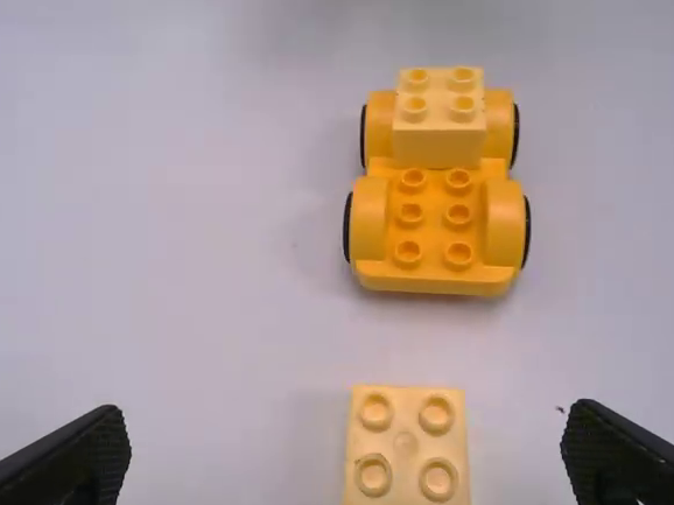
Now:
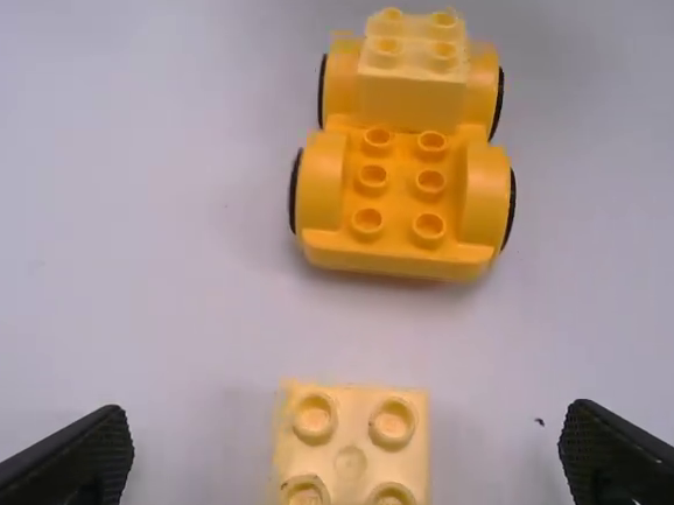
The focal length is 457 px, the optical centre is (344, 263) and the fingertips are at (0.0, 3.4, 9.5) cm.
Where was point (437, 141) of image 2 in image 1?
[463, 177]
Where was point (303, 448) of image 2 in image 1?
[369, 433]
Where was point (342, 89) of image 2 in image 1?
[380, 135]
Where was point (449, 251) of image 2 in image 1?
[477, 272]
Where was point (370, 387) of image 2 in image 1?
[418, 387]
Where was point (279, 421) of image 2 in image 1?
[349, 414]
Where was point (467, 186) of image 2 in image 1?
[488, 218]
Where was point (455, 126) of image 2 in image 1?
[479, 160]
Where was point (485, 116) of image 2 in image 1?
[504, 150]
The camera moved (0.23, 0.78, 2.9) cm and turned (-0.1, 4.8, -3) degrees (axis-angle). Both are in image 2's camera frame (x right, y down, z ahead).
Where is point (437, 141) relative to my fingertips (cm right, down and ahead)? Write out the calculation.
In image 1: (463, 177)
Lens distortion: small
Without the rotation = (463, 177) rotated by (0.1, -4.8, 3) degrees = (427, 183)
Disparity in y = 183 - 141 = 42 px
Pixels from centre = 183 - 263 = -80 px
Depth = (focal length · move down - pixels from centre · move ahead) / disparity = (457 · 0.78 - (-80) · 2.9) / 42 = (356.46 - (-232)) / 42 = 588.46 / 42 = 14.0 cm
Right of the camera = (x - centre x) · depth / focal length = (437 - 344) · 14.0 / 457 = 2.8 cm
Down from the camera = (y - centre y) · depth / focal length = (141 - 263) · 14.0 / 457 = -3.7 cm
Offset = (right, down, depth) - fingertips = (2.8, -3.7, 14.0) - (0.0, 3.4, 9.5) = (2.8, -7.1, 4.5) cm
Would the fingertips close on that exact spot? no
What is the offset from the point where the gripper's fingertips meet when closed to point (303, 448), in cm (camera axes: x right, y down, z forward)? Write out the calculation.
In image 1: (369, 433)
Lens distortion: small
Without the rotation = (369, 433) rotated by (0.1, -4.8, 3) degrees = (322, 432)
Disparity in x = 322 - 303 = 19 px
Pixels from centre = 322 - 344 = -22 px
Depth = (focal length · move right - pixels from centre · move ahead) / disparity = (457 · 0.23 - (-22) · 2.9) / 19 = (105.11 - (-63.8)) / 19 = 168.91 / 19 = 8.9 cm
Right of the camera = (x - centre x) · depth / focal length = (303 - 344) · 8.9 / 457 = -0.8 cm
Down from the camera = (y - centre y) · depth / focal length = (448 - 263) · 8.9 / 457 = 3.6 cm
Offset = (right, down, depth) - fingertips = (-0.8, 3.6, 8.9) - (0.0, 3.4, 9.5) = (-0.8, 0.2, -0.6) cm
Would the fingertips close on that exact spot? yes
